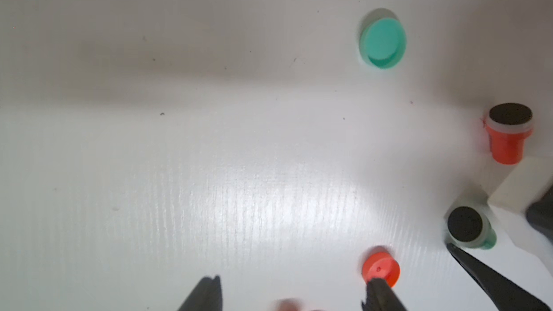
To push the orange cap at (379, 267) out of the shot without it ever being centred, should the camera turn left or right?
left
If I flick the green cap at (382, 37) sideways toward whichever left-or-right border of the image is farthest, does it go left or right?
left
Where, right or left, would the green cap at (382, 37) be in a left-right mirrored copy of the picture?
left
